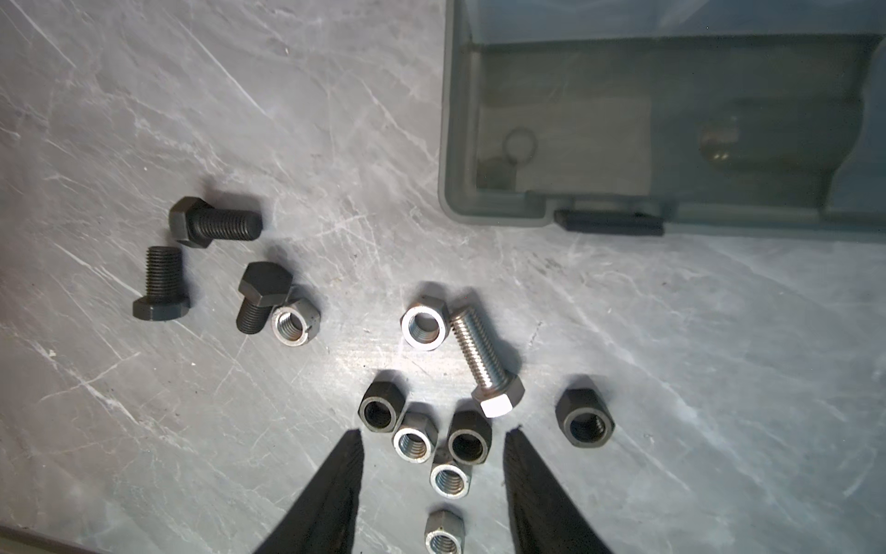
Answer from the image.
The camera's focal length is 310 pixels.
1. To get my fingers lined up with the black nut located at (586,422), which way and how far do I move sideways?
Right 7.8 cm.
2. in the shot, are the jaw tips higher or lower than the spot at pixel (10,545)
Higher.
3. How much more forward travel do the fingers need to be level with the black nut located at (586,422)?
5.0 cm.
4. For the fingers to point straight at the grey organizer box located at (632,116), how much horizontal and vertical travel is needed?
Right 8.2 cm and up 8.4 cm.
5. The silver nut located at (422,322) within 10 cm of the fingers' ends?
Yes.
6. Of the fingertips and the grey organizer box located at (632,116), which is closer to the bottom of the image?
The fingertips.
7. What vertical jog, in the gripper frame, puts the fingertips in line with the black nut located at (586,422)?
Down 5.0 cm.
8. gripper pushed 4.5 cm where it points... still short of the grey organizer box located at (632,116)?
Yes.
